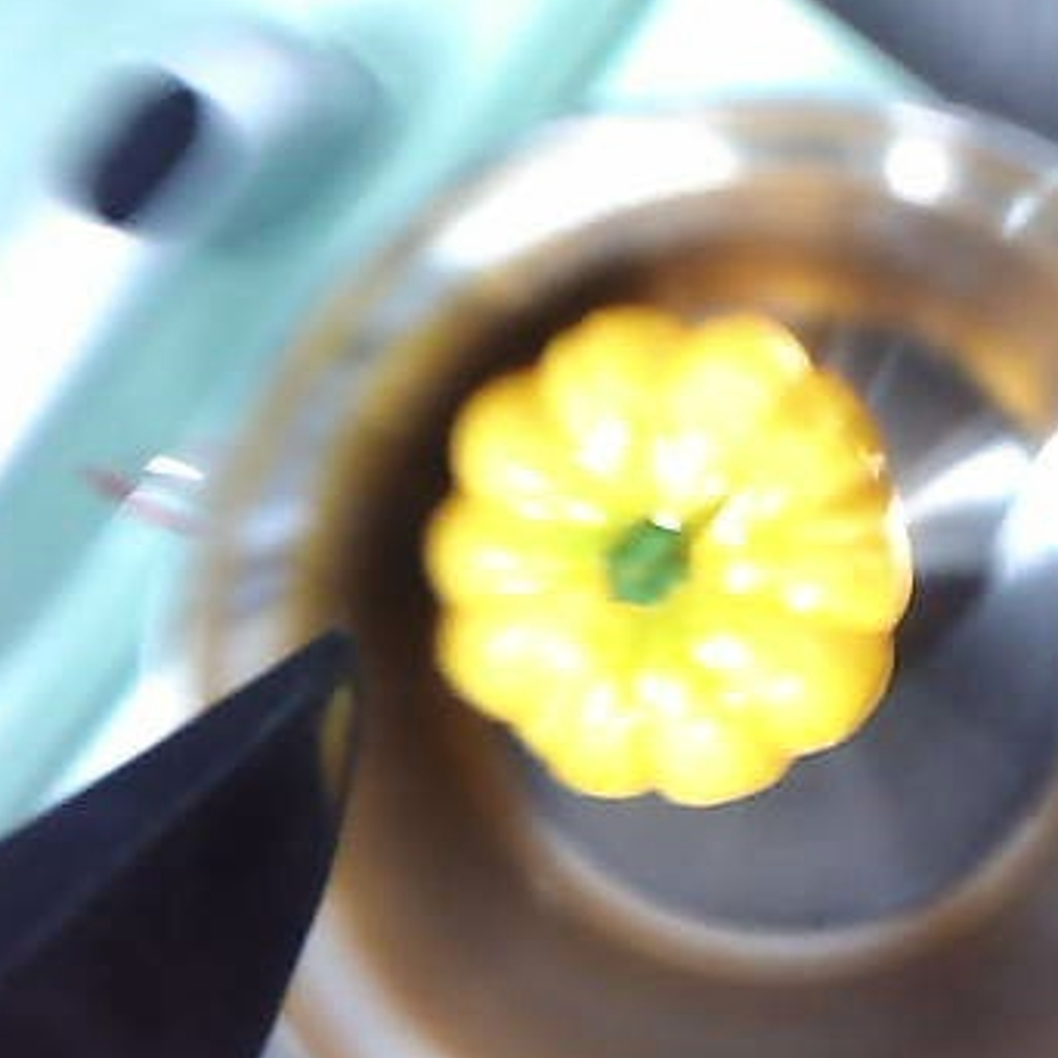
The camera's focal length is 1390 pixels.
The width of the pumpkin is 77 mm.
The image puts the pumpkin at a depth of 211 mm.
